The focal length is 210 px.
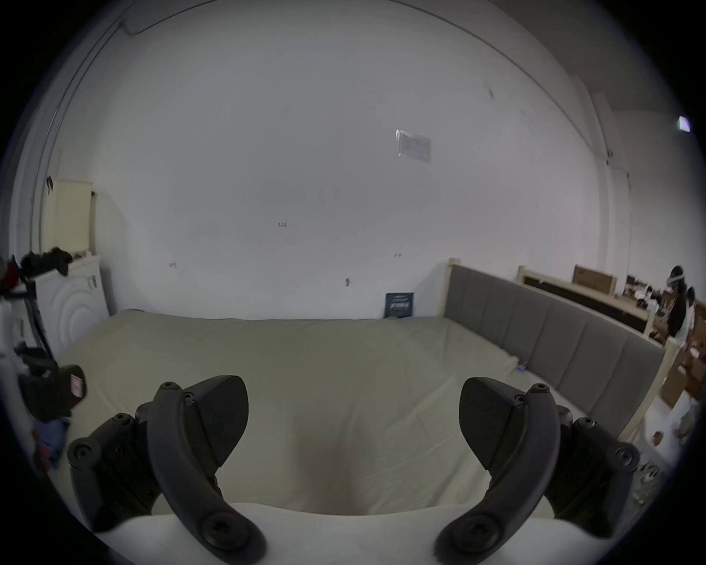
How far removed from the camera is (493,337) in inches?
29.54

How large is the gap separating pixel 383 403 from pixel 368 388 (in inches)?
2.74

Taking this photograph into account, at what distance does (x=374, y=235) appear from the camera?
1.05m

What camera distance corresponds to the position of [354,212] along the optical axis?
1002 mm

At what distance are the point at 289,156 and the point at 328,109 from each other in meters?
0.34

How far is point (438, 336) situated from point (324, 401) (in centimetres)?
59.7

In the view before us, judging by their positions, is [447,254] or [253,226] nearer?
[253,226]

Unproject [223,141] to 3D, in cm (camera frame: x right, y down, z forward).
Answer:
(-65.6, -71.8, 76.0)

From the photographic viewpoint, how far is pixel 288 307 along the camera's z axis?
1039 millimetres

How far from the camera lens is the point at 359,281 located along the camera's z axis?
109.2cm

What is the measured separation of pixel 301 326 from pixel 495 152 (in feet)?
5.55

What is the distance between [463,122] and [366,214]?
970 millimetres

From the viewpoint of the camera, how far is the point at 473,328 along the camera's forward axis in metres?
0.88

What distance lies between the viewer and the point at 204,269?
0.90 meters

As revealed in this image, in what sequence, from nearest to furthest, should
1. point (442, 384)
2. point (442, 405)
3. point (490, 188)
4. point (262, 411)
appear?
1. point (262, 411)
2. point (442, 405)
3. point (442, 384)
4. point (490, 188)

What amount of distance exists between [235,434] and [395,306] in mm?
1144

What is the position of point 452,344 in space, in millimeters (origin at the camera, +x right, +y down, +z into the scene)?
(411, 255, 779)

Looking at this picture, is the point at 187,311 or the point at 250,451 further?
the point at 187,311

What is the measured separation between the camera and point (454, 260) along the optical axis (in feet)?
3.62

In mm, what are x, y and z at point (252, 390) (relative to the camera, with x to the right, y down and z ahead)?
(-284, 301, 495)

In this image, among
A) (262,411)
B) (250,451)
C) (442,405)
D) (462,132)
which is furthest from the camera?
(462,132)

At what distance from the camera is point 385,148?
0.95 meters

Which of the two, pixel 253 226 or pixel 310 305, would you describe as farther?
pixel 310 305
